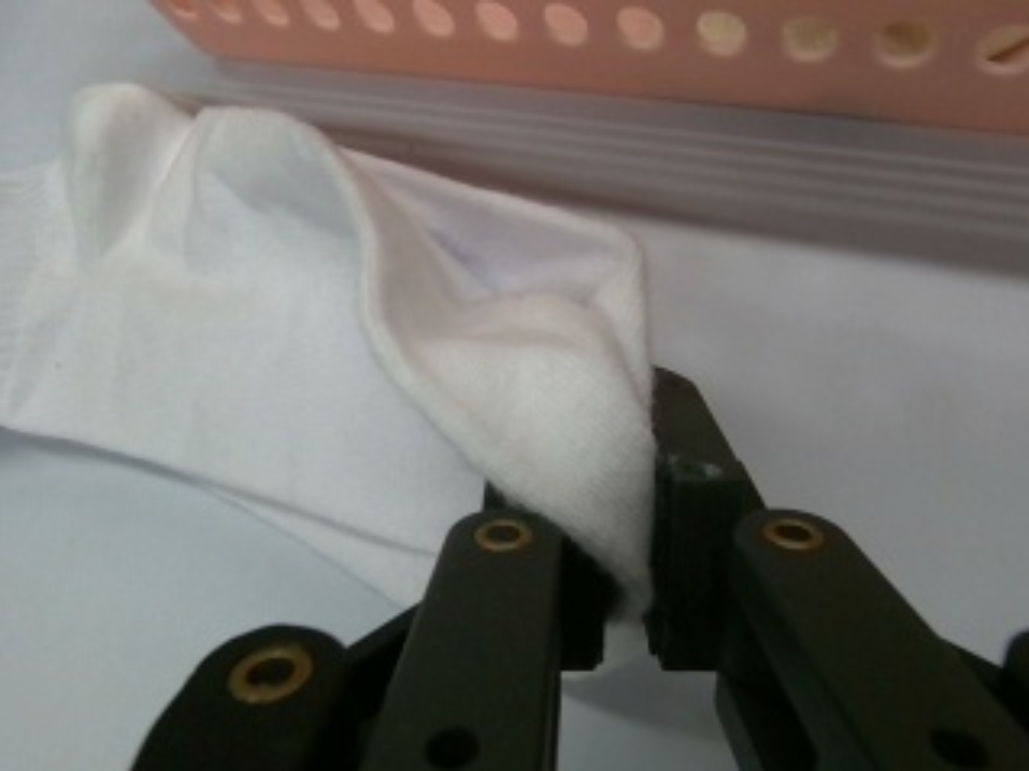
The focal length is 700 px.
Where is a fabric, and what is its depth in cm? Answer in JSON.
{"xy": [227, 301], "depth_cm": 15.1}
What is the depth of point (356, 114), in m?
0.17
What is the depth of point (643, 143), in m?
0.15
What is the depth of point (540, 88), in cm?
16.0
